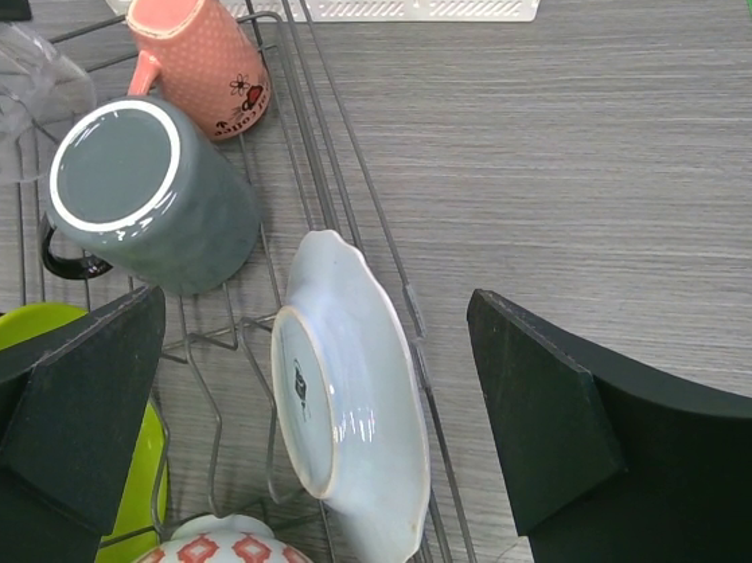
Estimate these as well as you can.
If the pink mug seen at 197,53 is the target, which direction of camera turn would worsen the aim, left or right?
right
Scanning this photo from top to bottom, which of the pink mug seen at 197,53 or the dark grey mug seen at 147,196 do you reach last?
the dark grey mug
